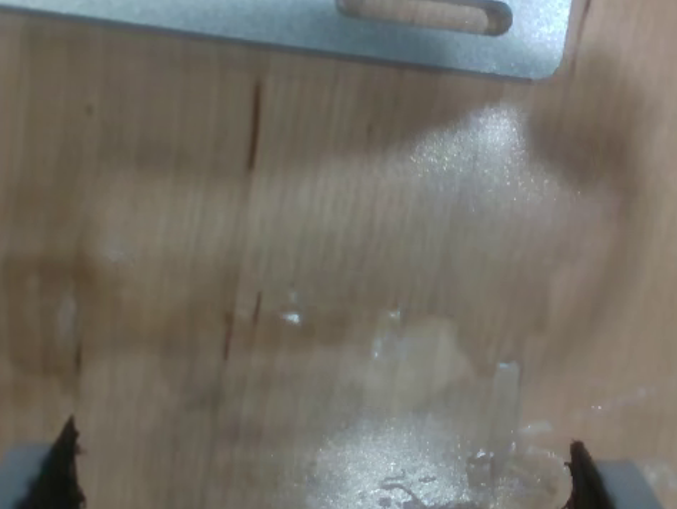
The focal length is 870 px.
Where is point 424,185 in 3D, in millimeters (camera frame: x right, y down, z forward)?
(16, -13, 162)

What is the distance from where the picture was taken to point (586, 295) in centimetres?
16.9

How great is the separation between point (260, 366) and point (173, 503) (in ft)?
0.105

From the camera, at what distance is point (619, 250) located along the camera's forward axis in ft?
0.551

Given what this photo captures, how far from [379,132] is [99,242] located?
55mm

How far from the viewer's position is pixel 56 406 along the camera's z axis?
16.4 cm

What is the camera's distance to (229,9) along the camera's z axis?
0.491 ft

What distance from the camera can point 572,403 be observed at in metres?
0.173

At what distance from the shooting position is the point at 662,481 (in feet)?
0.584

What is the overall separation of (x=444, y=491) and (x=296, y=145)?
0.244 feet

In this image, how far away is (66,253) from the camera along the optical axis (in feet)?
0.521

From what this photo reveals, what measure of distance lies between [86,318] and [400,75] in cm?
7.3

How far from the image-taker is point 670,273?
0.170 metres

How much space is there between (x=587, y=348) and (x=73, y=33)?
11.2 cm

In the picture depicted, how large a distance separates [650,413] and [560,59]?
72mm

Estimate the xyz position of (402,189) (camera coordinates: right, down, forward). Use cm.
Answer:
(1.2, -1.2, 16.2)

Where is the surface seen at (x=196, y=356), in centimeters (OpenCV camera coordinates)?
(-2.7, 1.9, 16.5)

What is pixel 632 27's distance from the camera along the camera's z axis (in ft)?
0.524
